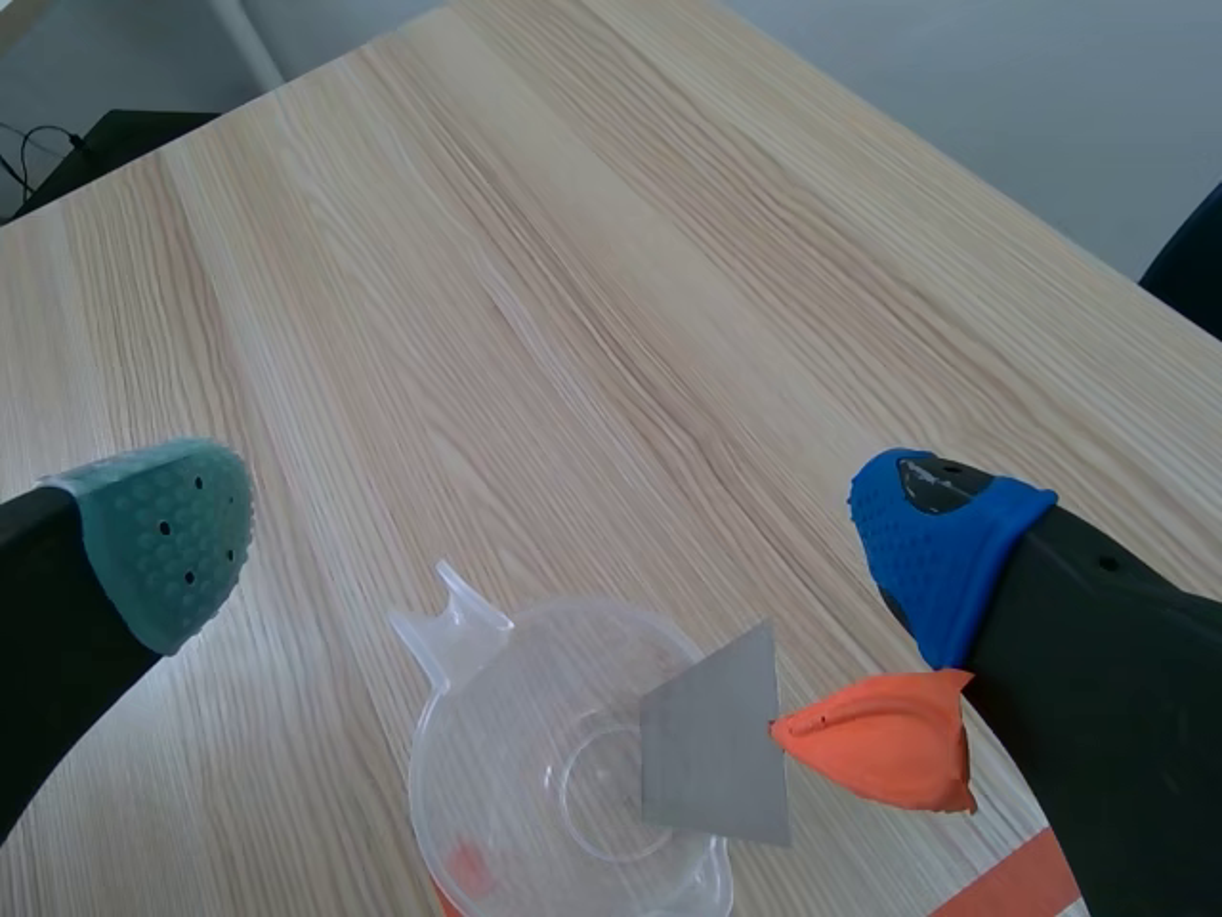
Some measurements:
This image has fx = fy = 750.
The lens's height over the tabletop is 309 millimetres.
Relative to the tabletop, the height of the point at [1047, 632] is 225 millimetres.
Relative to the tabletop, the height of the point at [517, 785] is 28 millimetres.
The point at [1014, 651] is 218 millimetres above the tabletop.
